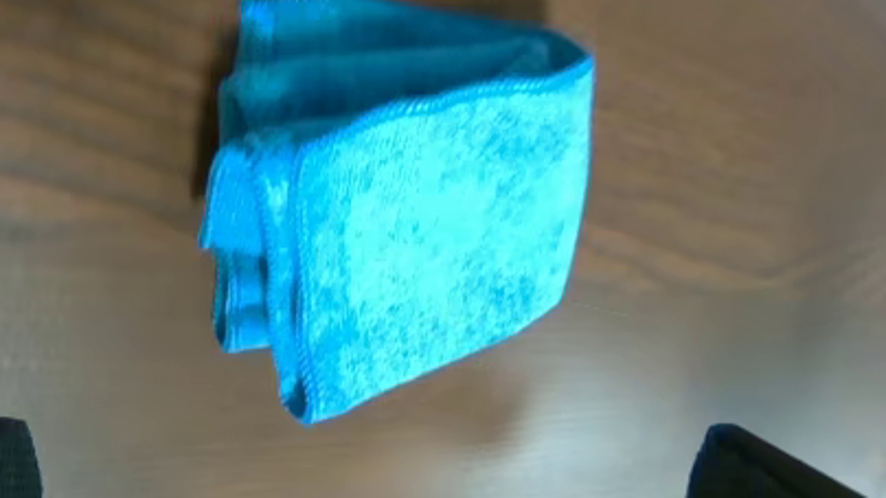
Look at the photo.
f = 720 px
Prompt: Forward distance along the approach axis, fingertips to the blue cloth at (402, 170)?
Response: 13.8 centimetres

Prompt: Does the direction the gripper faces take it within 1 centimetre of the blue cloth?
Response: No

